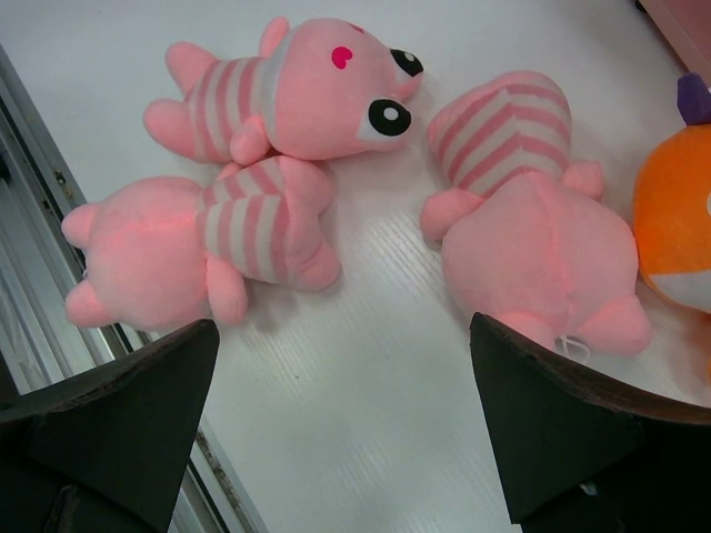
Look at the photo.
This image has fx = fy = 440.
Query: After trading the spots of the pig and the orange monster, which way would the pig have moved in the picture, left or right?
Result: right
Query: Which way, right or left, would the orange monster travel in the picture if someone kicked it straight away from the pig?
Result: right
